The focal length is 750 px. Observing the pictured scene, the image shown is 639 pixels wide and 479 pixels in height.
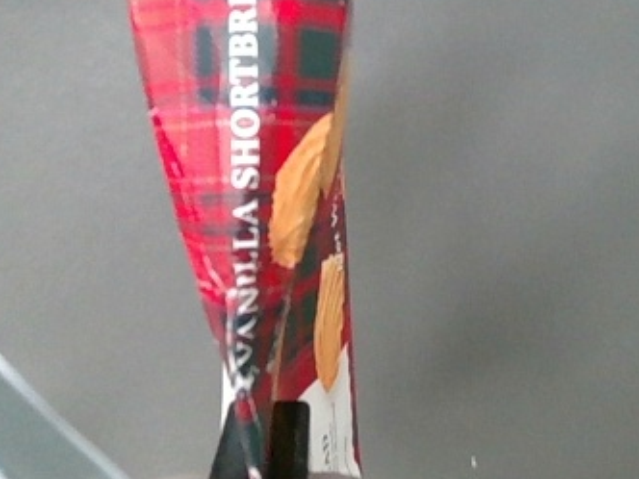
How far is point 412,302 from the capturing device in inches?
19.47

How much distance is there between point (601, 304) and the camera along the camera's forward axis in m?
0.496

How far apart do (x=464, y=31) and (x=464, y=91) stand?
0.037 m

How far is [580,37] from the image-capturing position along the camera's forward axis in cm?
46.6

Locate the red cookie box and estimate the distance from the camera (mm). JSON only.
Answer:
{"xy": [255, 70], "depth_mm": 115}

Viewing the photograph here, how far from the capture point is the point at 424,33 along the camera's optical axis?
0.465m

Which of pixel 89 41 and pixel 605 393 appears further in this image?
pixel 605 393

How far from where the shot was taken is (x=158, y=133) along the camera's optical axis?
0.119 m

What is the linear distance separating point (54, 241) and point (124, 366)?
0.094 metres

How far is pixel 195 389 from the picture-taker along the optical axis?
501mm

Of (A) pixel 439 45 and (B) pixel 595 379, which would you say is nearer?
(A) pixel 439 45

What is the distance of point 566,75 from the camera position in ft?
1.543

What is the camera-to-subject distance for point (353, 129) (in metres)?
0.475

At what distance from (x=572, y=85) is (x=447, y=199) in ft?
0.353

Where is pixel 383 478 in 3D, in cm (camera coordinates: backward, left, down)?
(-51.4, -4.4, 16.1)

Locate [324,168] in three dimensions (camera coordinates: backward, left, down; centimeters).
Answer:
(-12.3, -0.1, -1.2)

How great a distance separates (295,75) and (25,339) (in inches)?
16.98
